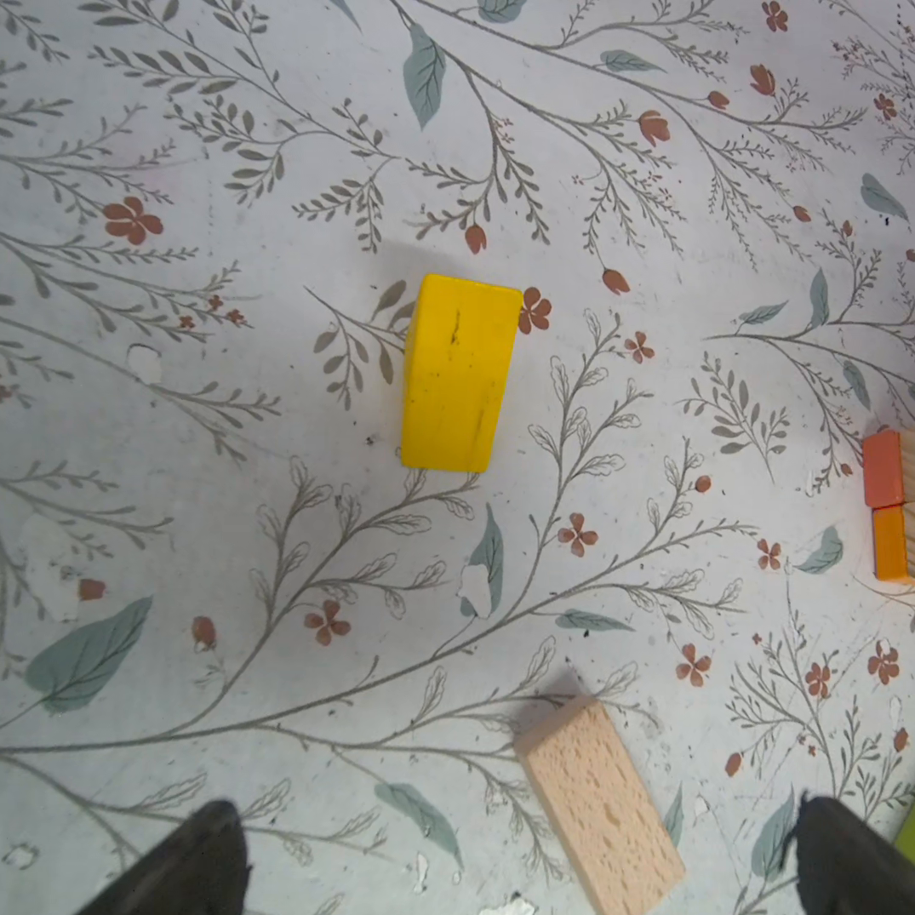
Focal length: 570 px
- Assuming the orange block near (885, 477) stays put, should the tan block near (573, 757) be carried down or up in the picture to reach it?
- Up
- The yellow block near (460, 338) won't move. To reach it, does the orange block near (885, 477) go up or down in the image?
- Up
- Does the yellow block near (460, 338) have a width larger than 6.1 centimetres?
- No
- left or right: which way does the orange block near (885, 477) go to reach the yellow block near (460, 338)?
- Left
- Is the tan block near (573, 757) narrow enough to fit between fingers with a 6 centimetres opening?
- Yes
